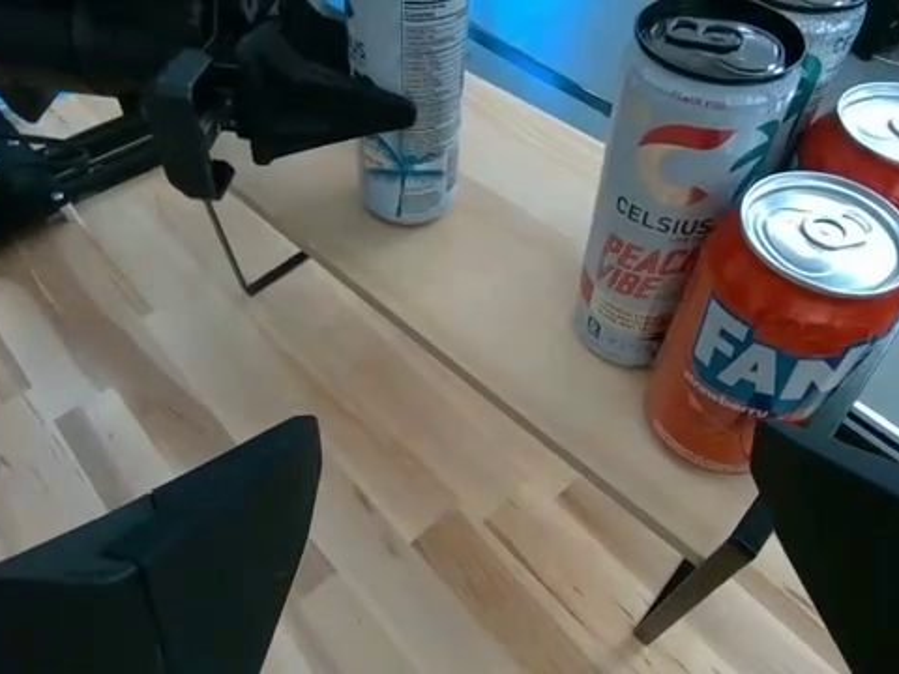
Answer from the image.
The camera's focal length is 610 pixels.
Q: Horizontally speaking, is the cans right of the tool tip?
(A) No
(B) Yes
A: B
Q: What forward advance puts the fingertips level with the cans?
(A) 112 mm
(B) 79 mm
(C) 160 mm
A: B
